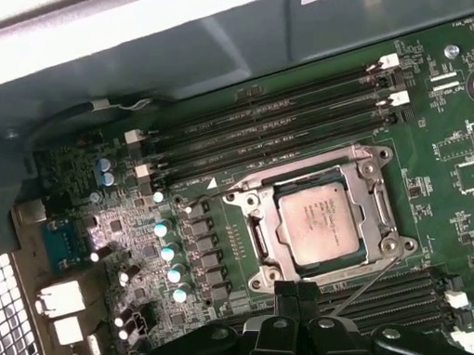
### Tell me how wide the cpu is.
40 millimeters

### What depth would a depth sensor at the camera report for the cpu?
210 millimeters

